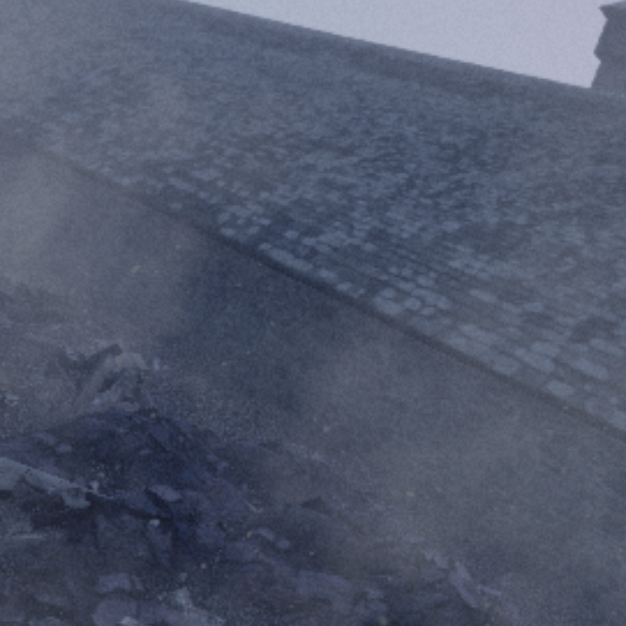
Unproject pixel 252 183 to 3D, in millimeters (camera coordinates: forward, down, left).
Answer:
(18348, -2742, 1176)

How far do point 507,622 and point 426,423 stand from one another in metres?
4.60

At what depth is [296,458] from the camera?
423 inches

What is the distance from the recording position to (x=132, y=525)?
7.15m

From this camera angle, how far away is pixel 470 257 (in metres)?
14.0

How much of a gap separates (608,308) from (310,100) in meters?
12.5

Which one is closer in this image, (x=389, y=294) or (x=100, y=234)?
(x=389, y=294)

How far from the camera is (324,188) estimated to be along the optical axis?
17411 mm

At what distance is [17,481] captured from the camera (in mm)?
7461

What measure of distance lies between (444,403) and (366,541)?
415 cm

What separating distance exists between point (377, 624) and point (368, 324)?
7213 millimetres

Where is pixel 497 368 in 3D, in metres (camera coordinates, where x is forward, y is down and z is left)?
(11.31, 0.82, -2.87)

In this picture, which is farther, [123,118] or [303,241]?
[123,118]

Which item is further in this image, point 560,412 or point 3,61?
point 3,61

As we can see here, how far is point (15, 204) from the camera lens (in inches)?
938

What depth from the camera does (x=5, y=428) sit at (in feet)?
32.7

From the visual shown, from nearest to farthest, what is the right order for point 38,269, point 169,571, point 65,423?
point 169,571, point 65,423, point 38,269

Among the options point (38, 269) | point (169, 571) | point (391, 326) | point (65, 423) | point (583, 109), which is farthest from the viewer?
point (38, 269)

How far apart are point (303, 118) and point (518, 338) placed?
11072 millimetres

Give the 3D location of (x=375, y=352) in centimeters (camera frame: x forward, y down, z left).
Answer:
(1344, 71, -114)

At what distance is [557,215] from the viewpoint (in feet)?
47.2

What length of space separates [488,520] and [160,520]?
5.60 m

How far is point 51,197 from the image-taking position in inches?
881
